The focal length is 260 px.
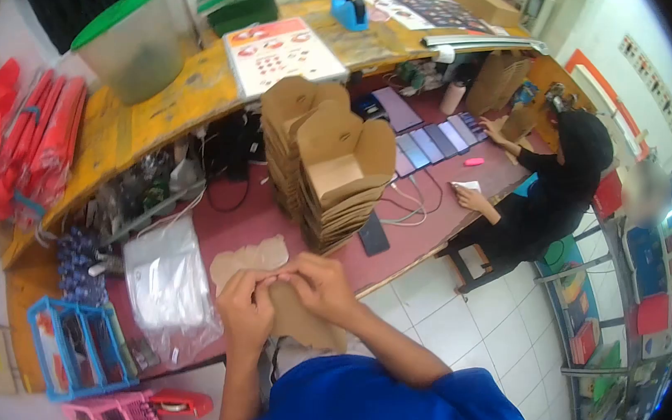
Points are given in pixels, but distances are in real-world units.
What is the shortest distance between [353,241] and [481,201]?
493mm

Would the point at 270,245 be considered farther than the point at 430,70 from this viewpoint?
No

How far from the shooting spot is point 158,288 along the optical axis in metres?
0.624

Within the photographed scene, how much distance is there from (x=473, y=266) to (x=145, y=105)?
1543 mm

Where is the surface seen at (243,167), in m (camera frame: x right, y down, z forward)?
(-0.308, -0.142, 0.804)

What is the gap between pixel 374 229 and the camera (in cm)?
78.1

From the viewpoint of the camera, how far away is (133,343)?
557 mm

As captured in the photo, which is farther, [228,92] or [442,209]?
[442,209]

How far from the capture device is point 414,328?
1387 mm

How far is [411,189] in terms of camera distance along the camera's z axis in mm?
842

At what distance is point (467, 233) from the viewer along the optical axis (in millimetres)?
1235

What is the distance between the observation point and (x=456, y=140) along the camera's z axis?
0.926 metres

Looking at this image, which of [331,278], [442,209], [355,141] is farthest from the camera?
[442,209]

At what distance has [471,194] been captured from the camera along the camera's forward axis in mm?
820

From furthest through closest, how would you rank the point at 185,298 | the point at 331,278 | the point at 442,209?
1. the point at 442,209
2. the point at 185,298
3. the point at 331,278

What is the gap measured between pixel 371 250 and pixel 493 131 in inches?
31.42

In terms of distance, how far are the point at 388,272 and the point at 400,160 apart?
39.2cm

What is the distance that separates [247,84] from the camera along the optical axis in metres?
0.441

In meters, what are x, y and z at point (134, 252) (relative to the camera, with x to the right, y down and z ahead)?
(-0.675, 0.146, 0.651)

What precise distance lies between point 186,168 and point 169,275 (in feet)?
1.187

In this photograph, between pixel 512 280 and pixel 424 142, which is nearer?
pixel 424 142

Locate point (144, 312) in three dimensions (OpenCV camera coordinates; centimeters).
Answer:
(-61.4, 33.3, 59.9)

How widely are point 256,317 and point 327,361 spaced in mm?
208
